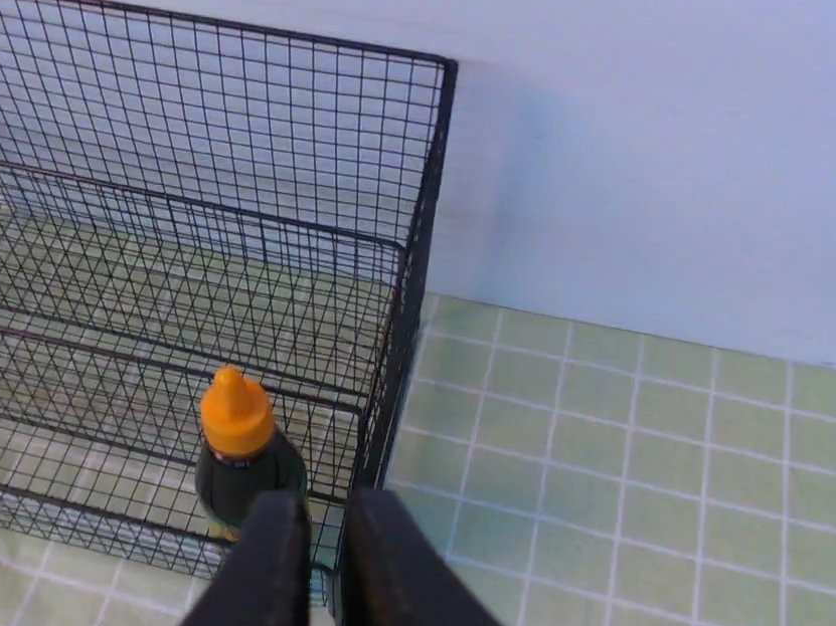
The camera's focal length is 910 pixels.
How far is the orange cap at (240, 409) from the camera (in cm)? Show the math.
True span ≈ 3.7 cm
Opposite edges: (213, 449), (258, 385)
Span in the image = √((258 − 213)² + (449 − 385)²) = 78 px
Depth = focal length × true span / span in the image = 910 × 3.7 / 78 = 43.2 cm
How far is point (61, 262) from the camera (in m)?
0.673
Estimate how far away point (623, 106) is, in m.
0.508
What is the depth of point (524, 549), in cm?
57.8
